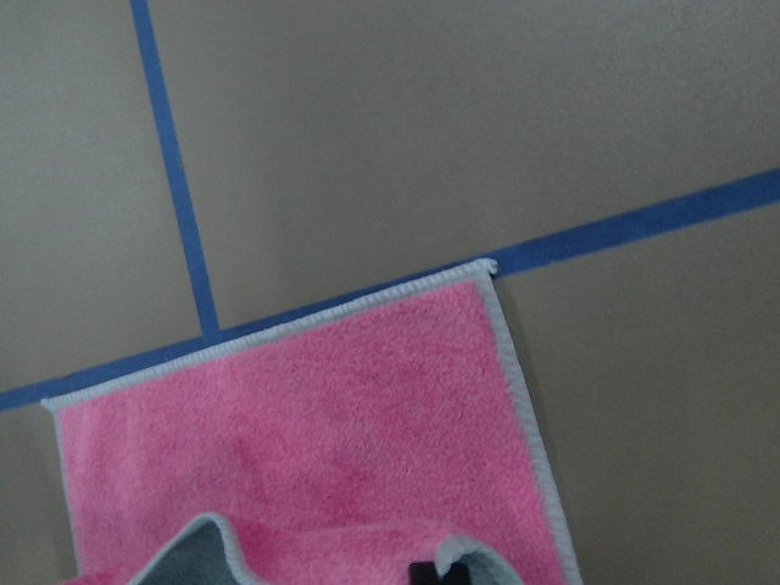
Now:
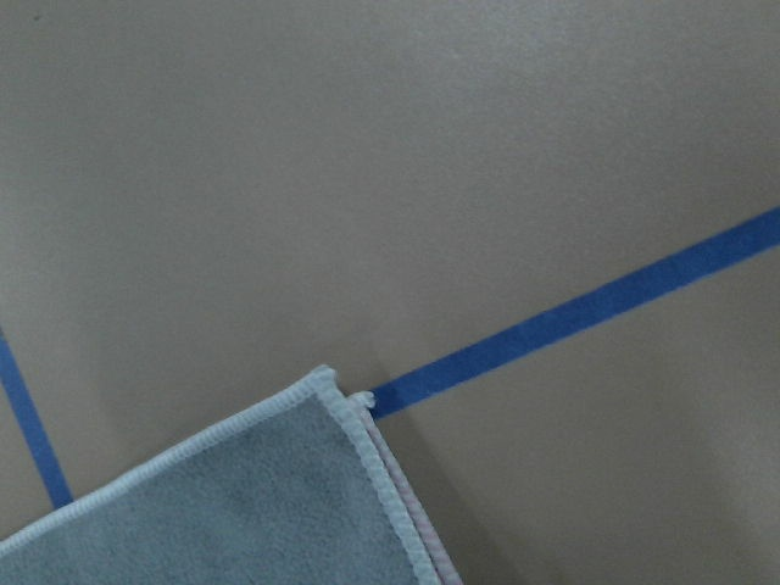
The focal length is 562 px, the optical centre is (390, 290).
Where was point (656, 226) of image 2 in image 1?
out of view
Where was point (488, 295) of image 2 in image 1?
[621, 183]
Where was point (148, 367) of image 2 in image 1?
[297, 209]
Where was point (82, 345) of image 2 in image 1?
[244, 183]
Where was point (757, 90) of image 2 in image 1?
out of view
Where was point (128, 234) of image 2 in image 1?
[302, 91]
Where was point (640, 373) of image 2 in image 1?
[757, 275]
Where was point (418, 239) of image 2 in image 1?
[565, 123]
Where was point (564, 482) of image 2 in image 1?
[660, 365]
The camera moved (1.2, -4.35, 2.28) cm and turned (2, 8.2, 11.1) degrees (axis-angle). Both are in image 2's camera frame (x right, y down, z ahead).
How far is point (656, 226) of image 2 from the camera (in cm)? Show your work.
Match in image 1: out of view, so can't triangulate
Depth by eye ≈ 16.8 cm
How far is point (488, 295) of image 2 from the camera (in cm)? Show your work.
Match in image 1: (621, 183)
Lens distortion: small
Corrected for the turn = (621, 183) rotated by (-2, -8.2, -11.1) degrees = (509, 175)
Parallax in y = 175 − 295 = -120 px
Pixels from centre = 175 − 290 = -115 px
Depth = (focal length × move down − pixels from centre × move ahead) / parallax = (562 × (-4.35) − (-115) × 2.28) / (-120) = (-2444.7 − (-262.2)) / (-120) = -2182.5 / (-120) = 18.2 cm
